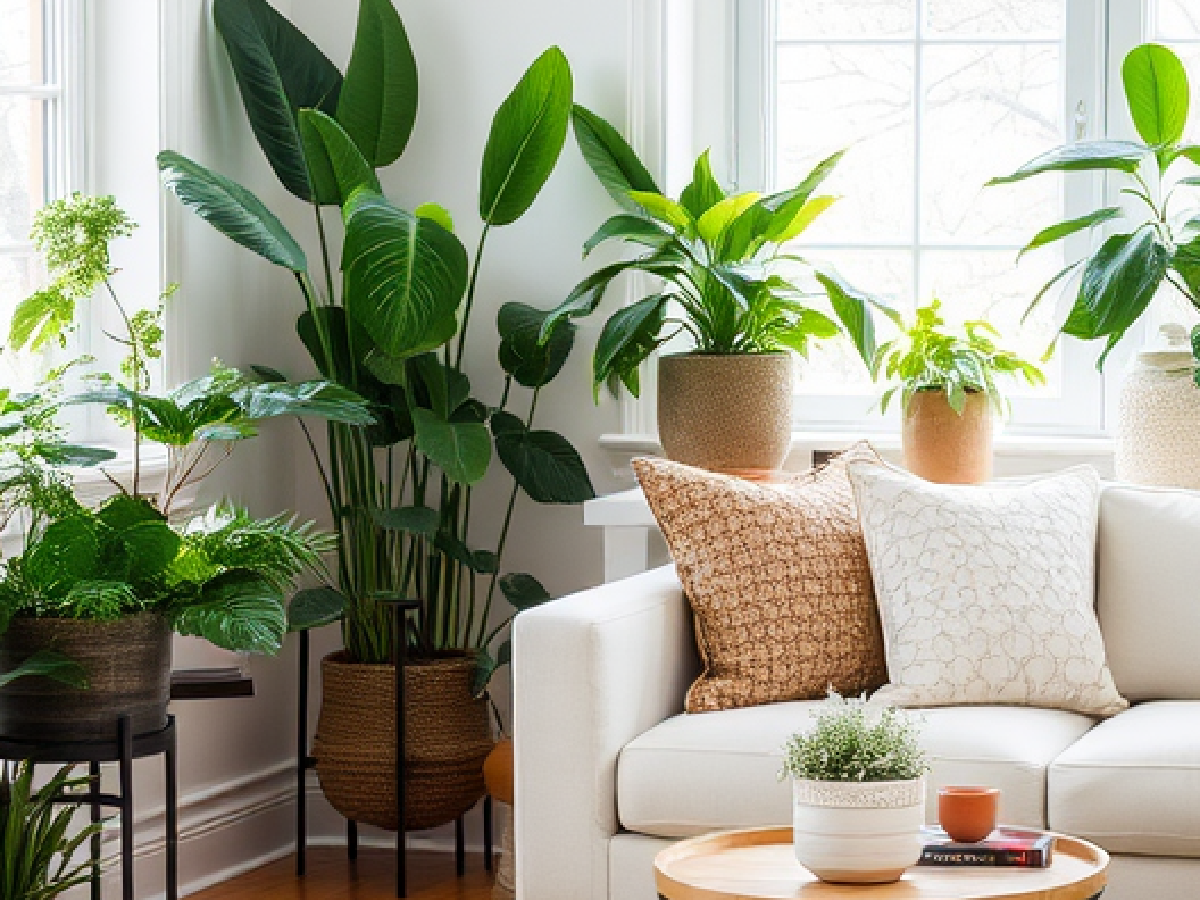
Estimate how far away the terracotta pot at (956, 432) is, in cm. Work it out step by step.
Edges: (901, 436), (994, 436)
Physical size ≈ 16.8 cm
Apparent size = 994 - 901 = 93 px
Focal length ≈ 3240 px
Depth = focal length * physical size / apparent size = 3240 * 16.8 / 93 = 585.3 cm
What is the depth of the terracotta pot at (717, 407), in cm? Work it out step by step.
Edges: (657, 415), (792, 415)
Physical size ≈ 24.9 cm
Apparent size = 792 - 657 = 135 px
Depth = focal length * physical size / apparent size = 3240 * 24.9 / 135 = 597.6 cm
